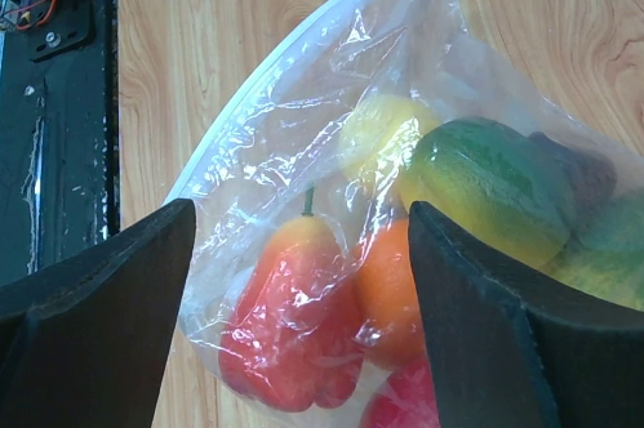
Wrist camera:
<question>To put the yellow-green fruit located at (475, 169) dead centre, is aiming the camera a bit more to the left the correct fix?
A. yes
B. no</question>
<answer>B</answer>
<question>Sweeping your gaze down the frame from its upper edge, which would you notice first, the yellow-green fruit located at (475, 169) or the red apple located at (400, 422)?
A. the red apple
B. the yellow-green fruit</question>
<answer>B</answer>
